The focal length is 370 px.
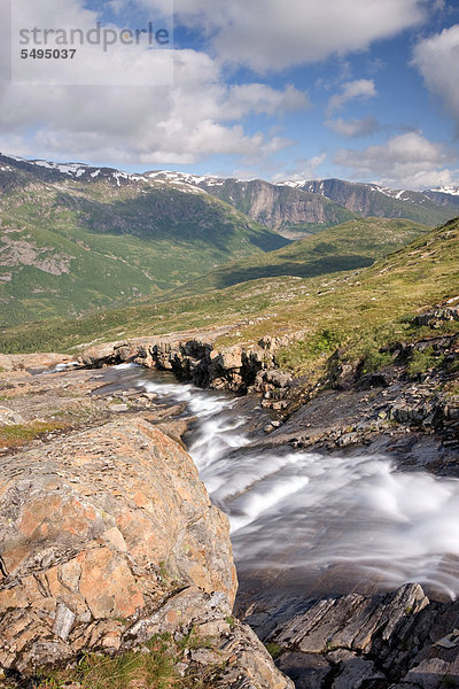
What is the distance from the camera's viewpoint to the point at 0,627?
764 cm

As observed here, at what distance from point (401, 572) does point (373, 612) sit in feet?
9.15

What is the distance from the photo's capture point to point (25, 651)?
7.38 m

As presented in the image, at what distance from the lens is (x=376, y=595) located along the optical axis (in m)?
12.7

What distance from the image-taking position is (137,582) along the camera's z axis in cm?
955

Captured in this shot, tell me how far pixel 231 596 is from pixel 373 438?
15.7 m

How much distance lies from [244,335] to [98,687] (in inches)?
2131

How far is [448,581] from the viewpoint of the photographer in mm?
12656

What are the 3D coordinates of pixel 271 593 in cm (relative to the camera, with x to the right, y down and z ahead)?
(166, 984, 1480)

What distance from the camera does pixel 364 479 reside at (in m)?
21.8

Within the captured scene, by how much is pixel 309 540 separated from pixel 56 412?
36714 millimetres

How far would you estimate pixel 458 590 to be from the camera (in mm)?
12047

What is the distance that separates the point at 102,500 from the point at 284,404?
32.3 metres

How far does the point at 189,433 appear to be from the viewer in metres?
42.4

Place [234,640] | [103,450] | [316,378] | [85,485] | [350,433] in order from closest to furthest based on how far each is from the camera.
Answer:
[234,640] < [85,485] < [103,450] < [350,433] < [316,378]

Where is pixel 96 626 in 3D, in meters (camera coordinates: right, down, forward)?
(-2.98, 6.34, 8.41)

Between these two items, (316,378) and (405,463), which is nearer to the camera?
(405,463)

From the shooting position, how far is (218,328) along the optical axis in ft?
257

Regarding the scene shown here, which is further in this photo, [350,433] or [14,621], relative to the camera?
[350,433]

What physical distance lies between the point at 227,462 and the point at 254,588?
630 inches

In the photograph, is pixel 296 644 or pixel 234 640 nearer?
pixel 234 640

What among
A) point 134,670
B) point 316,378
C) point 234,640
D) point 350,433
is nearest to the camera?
point 134,670

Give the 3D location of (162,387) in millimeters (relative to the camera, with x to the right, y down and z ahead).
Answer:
(-11686, 7491, 65062)
